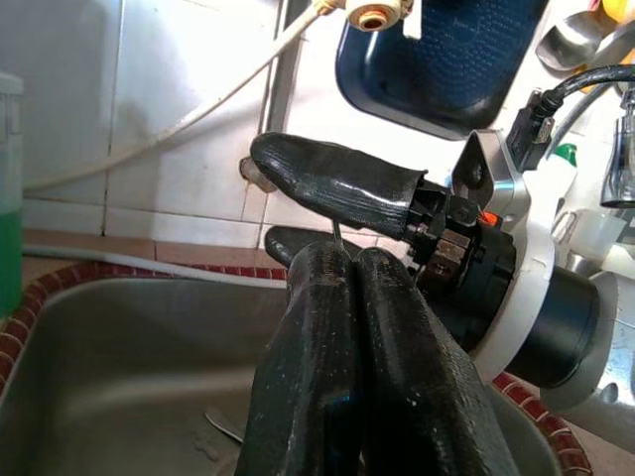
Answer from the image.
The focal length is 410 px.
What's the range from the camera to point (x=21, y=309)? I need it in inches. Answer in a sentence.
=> Measured from the camera, point (x=21, y=309) is 12.4 in away.
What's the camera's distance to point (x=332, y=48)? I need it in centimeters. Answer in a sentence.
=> The z-distance from the camera to point (x=332, y=48) is 50.9 cm.
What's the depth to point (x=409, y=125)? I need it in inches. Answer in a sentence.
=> Seen from the camera, point (x=409, y=125) lies at a depth of 23.1 in.
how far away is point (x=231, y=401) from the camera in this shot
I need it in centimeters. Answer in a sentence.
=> Point (x=231, y=401) lies at roughly 48.5 cm from the camera.
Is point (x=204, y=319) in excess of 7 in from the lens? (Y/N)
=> Y
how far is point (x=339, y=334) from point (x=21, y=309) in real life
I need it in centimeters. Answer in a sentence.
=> From point (x=21, y=309) to point (x=339, y=334) it is 34.9 cm.
